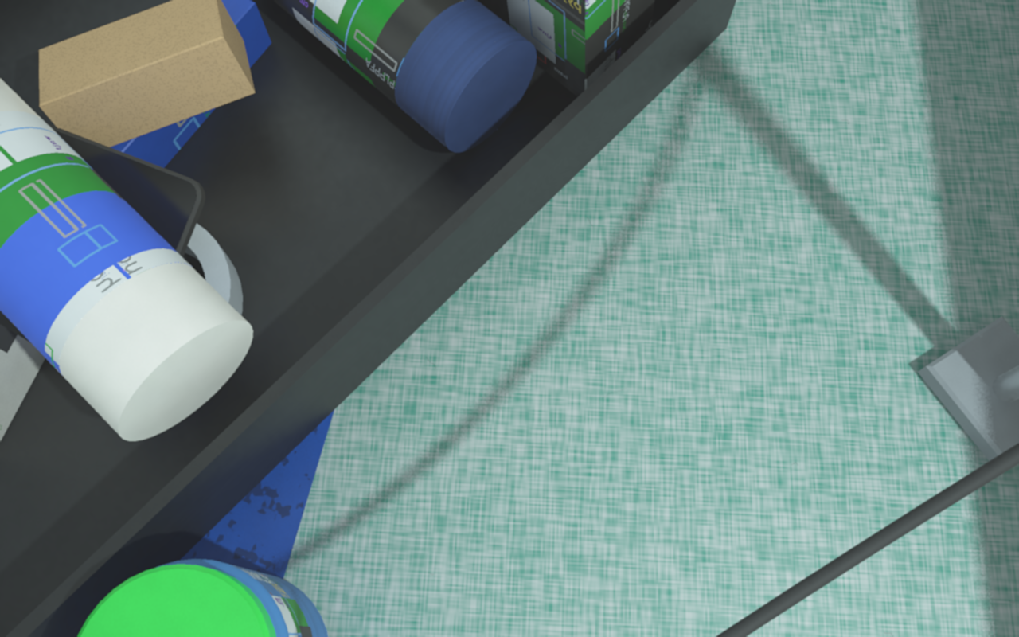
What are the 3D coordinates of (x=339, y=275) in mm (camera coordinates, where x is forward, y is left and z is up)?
(533, 99, 25)

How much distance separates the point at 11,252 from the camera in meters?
0.404

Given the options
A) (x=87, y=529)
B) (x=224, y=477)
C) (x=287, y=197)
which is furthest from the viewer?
(x=287, y=197)

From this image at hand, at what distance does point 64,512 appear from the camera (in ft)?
1.605

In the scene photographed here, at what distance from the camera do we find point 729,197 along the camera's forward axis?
0.554 metres

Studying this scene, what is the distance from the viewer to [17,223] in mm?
405

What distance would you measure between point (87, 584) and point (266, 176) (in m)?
0.253

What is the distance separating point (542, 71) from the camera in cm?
57.8

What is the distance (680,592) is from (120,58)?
407 millimetres

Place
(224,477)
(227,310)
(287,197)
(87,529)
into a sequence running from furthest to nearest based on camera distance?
(287,197)
(87,529)
(224,477)
(227,310)

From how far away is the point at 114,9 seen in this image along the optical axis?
23.44 inches

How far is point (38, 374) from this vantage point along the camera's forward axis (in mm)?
515

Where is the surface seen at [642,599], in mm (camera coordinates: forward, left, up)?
(478, -69, -146)

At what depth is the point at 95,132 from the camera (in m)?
0.503

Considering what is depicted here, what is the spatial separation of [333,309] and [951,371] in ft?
1.129

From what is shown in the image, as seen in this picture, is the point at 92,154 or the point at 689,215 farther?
the point at 689,215

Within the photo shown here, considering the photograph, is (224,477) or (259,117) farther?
(259,117)

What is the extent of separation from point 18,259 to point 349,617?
9.25 inches

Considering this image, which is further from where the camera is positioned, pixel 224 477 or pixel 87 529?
pixel 87 529

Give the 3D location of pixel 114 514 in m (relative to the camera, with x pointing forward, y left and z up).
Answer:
(0.489, 0.210, -0.104)

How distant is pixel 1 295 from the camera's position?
1.350 ft

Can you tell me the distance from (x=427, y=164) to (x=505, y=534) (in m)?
0.224

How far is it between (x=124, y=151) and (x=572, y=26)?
259mm
